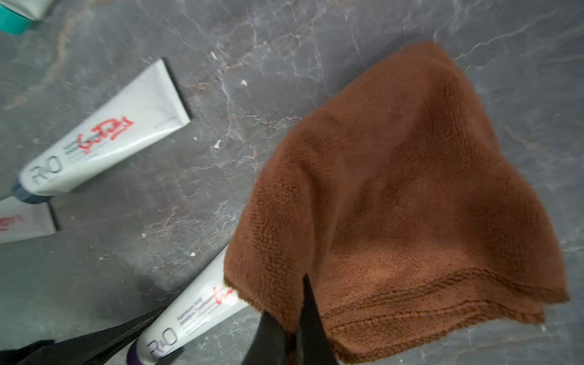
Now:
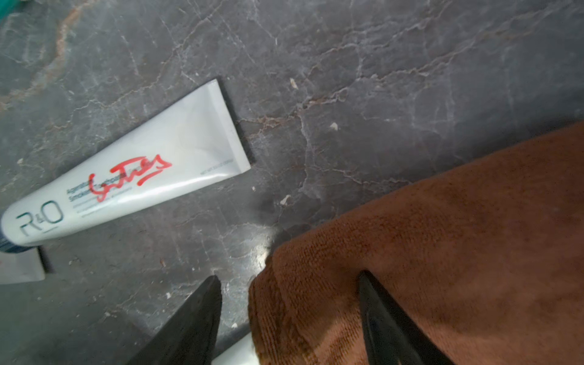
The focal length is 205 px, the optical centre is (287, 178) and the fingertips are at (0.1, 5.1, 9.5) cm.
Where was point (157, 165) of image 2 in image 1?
[124, 123]
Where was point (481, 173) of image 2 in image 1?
[344, 98]
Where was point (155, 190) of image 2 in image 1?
[124, 143]
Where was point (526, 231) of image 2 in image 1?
[377, 131]
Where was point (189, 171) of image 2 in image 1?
[146, 126]
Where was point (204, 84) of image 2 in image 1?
[154, 63]
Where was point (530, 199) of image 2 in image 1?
[375, 105]
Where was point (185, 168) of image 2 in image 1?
[143, 124]
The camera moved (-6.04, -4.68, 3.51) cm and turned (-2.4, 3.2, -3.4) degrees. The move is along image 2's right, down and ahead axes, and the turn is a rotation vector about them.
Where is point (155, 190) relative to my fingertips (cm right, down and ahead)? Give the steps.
Same point in image 1: (124, 143)
Lens distortion: small
Corrected for the turn = (124, 143) rotated by (2.4, -3.2, 3.4) degrees = (106, 122)
Disparity in y = 122 - 190 = -68 px
Pixels from centre = 122 - 178 = -56 px
Depth = (focal length * move down - pixels from centre * move ahead) / disparity = (205 * (-4.68) - (-56) * 3.51) / (-68) = (-959.4 - (-196.56)) / (-68) = -762.84 / (-68) = 11.2 cm
Right of the camera = (x - centre x) * depth / focal length = (155 - 287) * 11.2 / 205 = -7.2 cm
Down from the camera = (y - centre y) * depth / focal length = (190 - 178) * 11.2 / 205 = 0.7 cm
From the fingertips = (right, down, depth) - fingertips = (-7.2, 0.7, 11.2) - (0.1, 5.1, 9.5) = (-7.3, -4.4, 1.7) cm
Would closing now pinch that exact spot? no
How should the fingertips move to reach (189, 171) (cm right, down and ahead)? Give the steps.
Same point in image 1: (146, 126)
Lens distortion: small
Corrected for the turn = (146, 126) rotated by (2.4, -3.2, 3.4) degrees = (130, 105)
Disparity in y = 105 - 171 = -66 px
Pixels from centre = 105 - 178 = -73 px
Depth = (focal length * move down - pixels from centre * move ahead) / disparity = (205 * (-4.68) - (-73) * 3.51) / (-66) = (-959.4 - (-256.23)) / (-66) = -703.17 / (-66) = 10.7 cm
Right of the camera = (x - centre x) * depth / focal length = (189 - 287) * 10.7 / 205 = -5.1 cm
Down from the camera = (y - centre y) * depth / focal length = (171 - 178) * 10.7 / 205 = -0.4 cm
From the fingertips = (right, down, depth) - fingertips = (-5.1, -0.4, 10.7) - (0.1, 5.1, 9.5) = (-5.2, -5.5, 1.2) cm
Would closing now pinch that exact spot? no
